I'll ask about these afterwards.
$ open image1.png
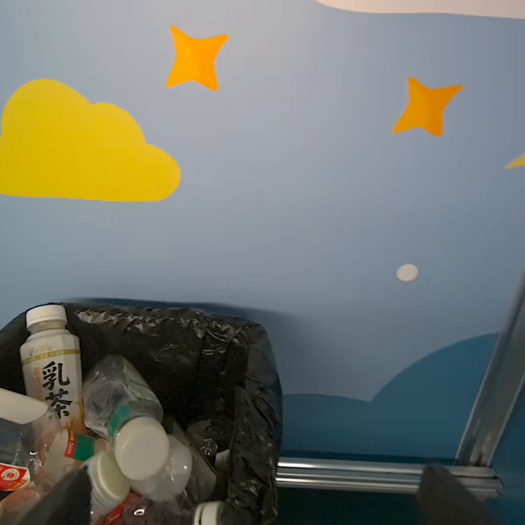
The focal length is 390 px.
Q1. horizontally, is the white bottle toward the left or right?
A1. left

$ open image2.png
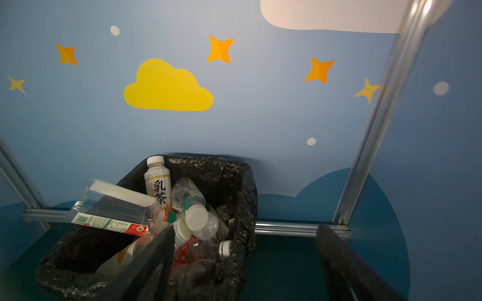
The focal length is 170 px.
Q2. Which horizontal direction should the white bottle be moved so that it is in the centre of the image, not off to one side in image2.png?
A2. right

